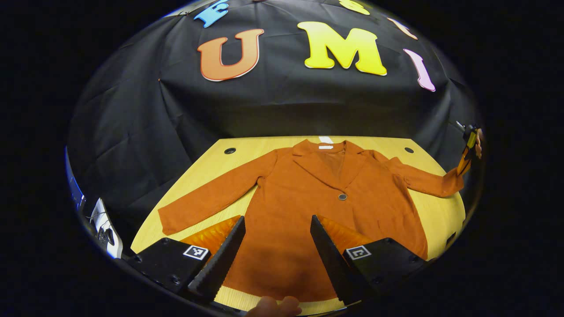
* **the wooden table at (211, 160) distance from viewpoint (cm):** 51.8
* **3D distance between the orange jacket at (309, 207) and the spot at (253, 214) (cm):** 12.8
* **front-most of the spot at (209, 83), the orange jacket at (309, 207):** orange jacket at (309, 207)
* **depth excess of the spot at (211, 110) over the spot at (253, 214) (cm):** 25.8
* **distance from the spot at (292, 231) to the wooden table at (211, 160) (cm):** 43.6
